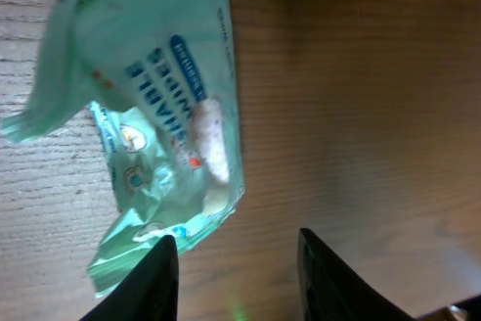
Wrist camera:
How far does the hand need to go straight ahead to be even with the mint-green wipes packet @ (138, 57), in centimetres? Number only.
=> 1.0
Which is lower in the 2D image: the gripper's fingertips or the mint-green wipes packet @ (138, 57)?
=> the gripper's fingertips
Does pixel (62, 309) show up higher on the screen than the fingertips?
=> no
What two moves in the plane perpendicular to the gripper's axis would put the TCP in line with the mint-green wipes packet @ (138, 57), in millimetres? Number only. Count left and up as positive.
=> +23, +58
